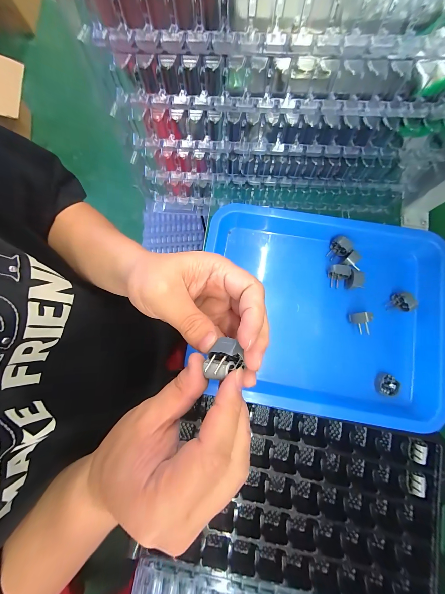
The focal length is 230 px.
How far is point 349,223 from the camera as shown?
32.2 centimetres

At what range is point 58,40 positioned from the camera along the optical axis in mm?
1216

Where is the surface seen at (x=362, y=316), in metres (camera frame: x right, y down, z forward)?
(0.188, 0.026, 0.312)

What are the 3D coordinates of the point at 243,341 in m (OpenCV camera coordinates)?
(0.013, 0.027, 0.143)

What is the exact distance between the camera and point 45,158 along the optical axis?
0.285 metres

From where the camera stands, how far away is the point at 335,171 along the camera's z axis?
0.958 ft

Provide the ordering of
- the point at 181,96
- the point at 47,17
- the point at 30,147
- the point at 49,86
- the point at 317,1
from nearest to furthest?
the point at 317,1
the point at 181,96
the point at 30,147
the point at 47,17
the point at 49,86

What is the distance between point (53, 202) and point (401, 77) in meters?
0.370

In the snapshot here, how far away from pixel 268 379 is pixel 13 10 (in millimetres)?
2058

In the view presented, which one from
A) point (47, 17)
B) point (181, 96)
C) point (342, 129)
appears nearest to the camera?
point (181, 96)

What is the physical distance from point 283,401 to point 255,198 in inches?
11.02

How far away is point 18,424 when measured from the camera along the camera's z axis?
19.7 cm

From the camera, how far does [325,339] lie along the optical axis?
1.086ft

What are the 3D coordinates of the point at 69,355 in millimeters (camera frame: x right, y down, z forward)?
(-167, 63, 254)

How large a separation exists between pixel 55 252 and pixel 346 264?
364mm

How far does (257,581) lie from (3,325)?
39.3 cm

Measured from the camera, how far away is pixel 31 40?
1.238m

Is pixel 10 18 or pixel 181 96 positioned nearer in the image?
pixel 181 96

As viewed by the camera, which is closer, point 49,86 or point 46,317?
point 46,317

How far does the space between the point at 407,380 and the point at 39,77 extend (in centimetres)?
215.5

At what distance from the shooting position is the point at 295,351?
0.330 m

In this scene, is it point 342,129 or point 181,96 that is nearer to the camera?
point 181,96

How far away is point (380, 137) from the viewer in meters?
0.248
